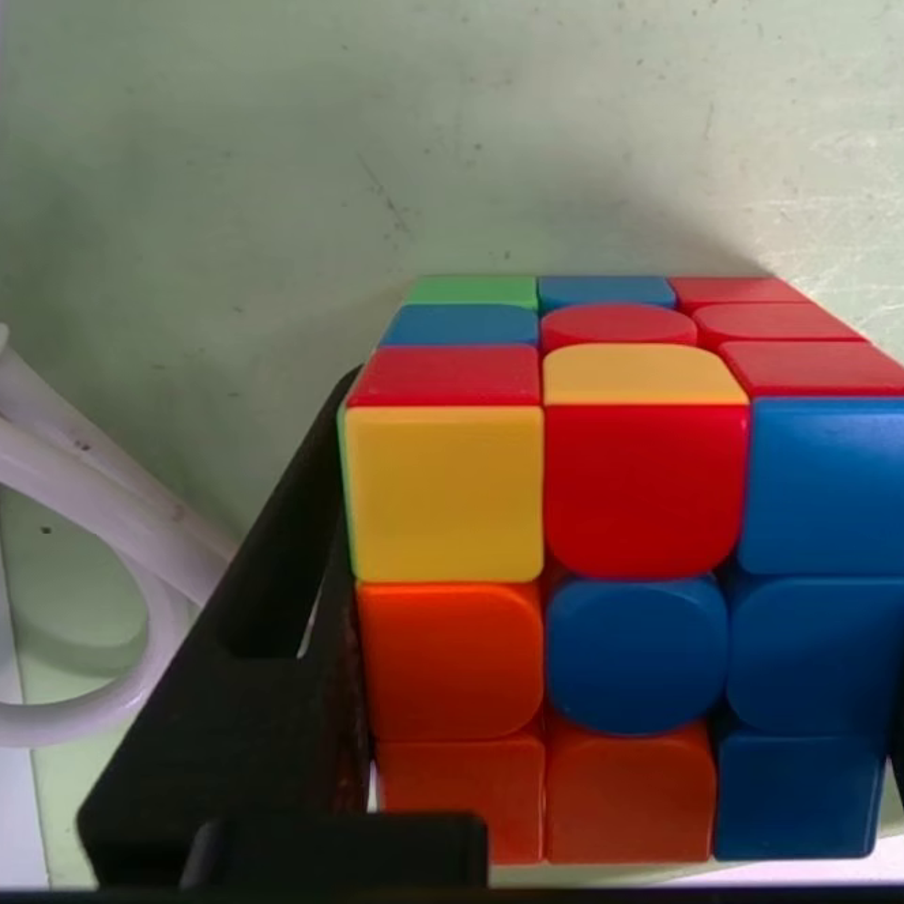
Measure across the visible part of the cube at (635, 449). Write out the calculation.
Physical size ≈ 2.0 cm
Edges: (545, 449), (746, 449)
Apparent size = 746 - 545 = 201 px
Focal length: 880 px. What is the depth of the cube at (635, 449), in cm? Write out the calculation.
Distance from the camera = focal length · physical size / apparent size = 880 · 2.0 / 201 = 8.8 cm
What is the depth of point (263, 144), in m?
0.123
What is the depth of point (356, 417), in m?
0.084
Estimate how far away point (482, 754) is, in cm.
9.8
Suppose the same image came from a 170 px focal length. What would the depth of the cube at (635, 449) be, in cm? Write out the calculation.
Distance from the camera = focal length · physical size / apparent size = 170 · 2.0 / 201 = 1.7 cm
